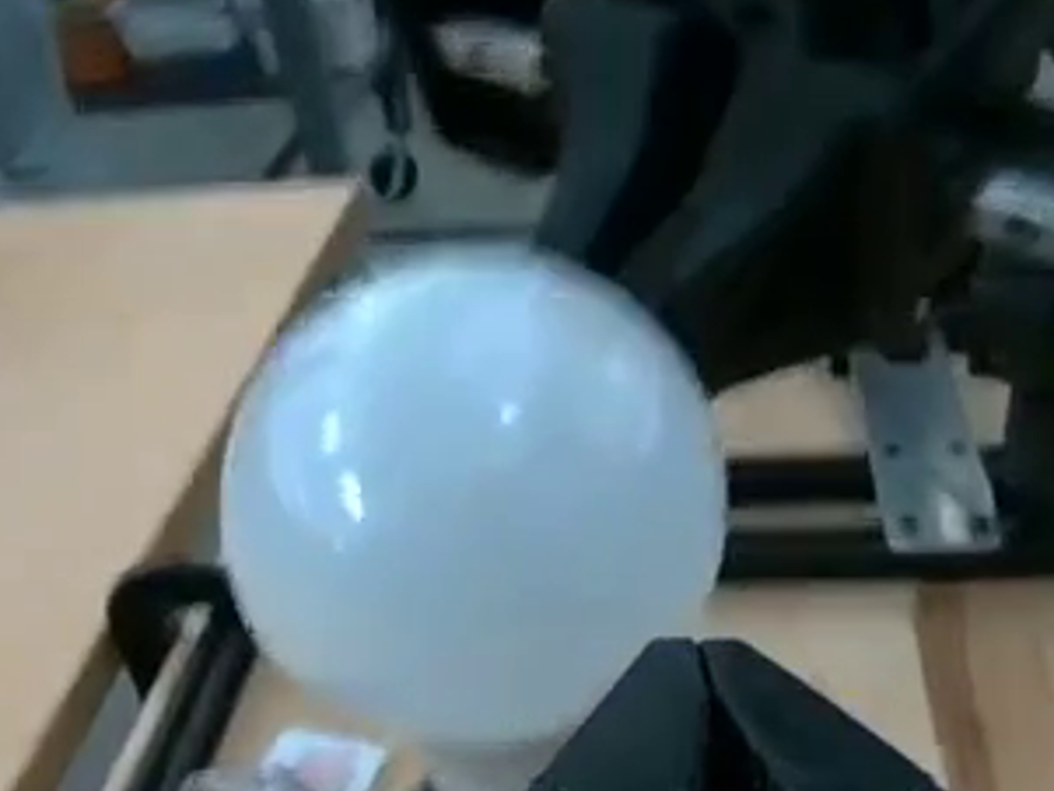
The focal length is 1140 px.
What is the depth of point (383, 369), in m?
0.137
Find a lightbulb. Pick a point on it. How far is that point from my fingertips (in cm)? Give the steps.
Where the fingertips would meet: pixel (700, 688), depth: about 11.0 cm
Lightbulb: pixel (470, 477), depth: about 13.2 cm
Ahead = object depth - fingertip depth = 13.2 - 11.0 = 2.2 cm
Right of the fingertips: about -2.4 cm
Down from the fingertips: about -2.0 cm
Total distance = sqrt(ahead^2 + right^2 + down^2) = sqrt(2.2^2 + (-2.4)^2 + (-2.0)^2) = 3.8 cm
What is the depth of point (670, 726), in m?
0.084
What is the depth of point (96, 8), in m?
2.316
